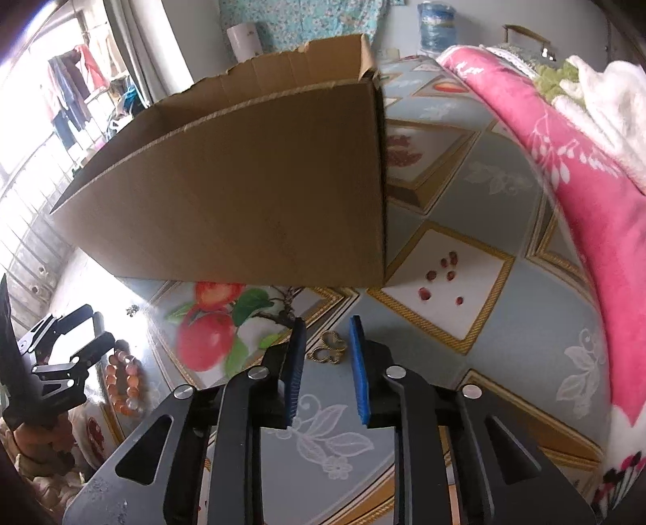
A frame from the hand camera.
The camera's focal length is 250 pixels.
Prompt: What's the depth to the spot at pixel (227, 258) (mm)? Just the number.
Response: 135

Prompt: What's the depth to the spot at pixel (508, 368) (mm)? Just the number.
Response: 97

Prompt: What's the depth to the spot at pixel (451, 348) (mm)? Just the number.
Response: 115

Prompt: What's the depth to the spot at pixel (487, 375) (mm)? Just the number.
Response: 100

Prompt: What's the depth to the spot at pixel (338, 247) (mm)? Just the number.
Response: 115

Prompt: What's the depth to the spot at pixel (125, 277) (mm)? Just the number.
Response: 202

